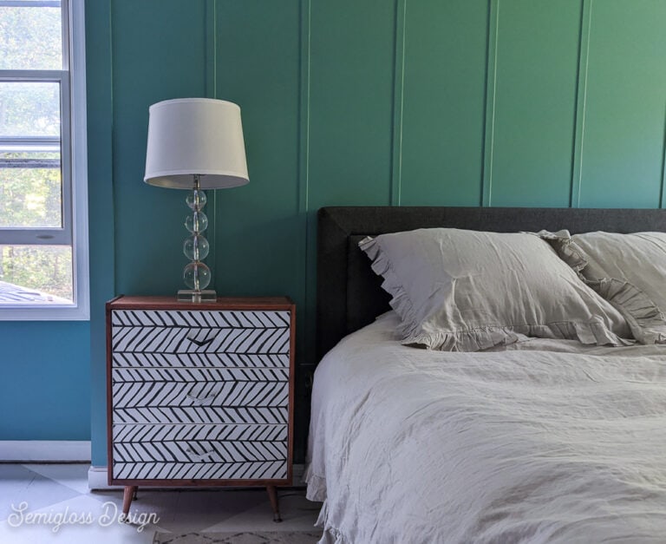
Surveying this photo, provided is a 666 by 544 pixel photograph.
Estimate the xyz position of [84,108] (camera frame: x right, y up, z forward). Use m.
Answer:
(-1.14, 0.75, 2.54)

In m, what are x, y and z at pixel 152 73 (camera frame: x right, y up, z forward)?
(-0.74, 0.82, 2.28)

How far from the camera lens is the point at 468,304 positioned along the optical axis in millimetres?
1720

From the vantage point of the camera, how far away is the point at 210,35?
228 cm

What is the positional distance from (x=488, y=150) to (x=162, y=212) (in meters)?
1.43

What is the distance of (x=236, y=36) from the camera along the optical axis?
2.29 metres

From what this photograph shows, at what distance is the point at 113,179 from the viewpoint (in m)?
2.28

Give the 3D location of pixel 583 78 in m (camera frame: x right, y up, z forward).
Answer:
(1.11, 0.86, 2.44)

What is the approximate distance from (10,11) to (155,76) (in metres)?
0.93

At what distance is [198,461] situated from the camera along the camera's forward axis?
77.7 inches

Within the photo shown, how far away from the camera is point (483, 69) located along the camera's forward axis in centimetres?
239

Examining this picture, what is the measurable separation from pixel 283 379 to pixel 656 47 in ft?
7.23

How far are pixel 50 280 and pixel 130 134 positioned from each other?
89cm

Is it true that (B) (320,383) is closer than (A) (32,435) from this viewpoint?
Yes

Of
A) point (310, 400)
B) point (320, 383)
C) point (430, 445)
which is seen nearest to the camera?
point (430, 445)

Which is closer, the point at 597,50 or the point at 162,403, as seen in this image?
the point at 162,403

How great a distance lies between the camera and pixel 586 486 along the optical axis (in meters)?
0.72

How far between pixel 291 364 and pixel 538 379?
0.93 meters

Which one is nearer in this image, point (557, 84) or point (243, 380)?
point (243, 380)

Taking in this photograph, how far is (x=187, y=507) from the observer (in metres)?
2.12

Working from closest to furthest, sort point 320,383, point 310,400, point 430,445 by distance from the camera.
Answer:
point 430,445 < point 320,383 < point 310,400

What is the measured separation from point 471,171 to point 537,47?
2.01 ft

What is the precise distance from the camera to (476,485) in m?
0.82
